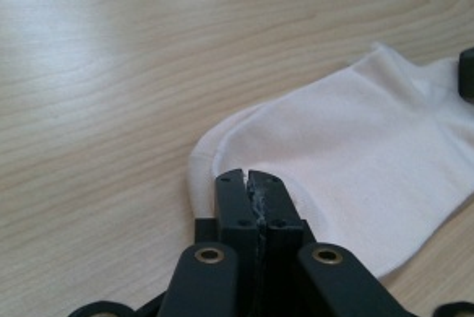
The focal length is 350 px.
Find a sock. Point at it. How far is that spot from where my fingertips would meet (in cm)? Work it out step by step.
Where the fingertips would meet: at (241, 218), depth: about 11.4 cm
Sock: at (370, 163), depth: about 16.2 cm
Ahead = object depth - fingertip depth = 16.2 - 11.4 = 4.8 cm
Right of the fingertips: about 6.4 cm
Down from the fingertips: about -2.2 cm
Straight-line distance = sqrt(ahead^2 + right^2 + down^2) = sqrt(4.8^2 + 6.4^2 + (-2.2)^2) = 8.3 cm
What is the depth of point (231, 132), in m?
0.135
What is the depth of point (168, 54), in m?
0.185
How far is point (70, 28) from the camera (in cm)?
18.3
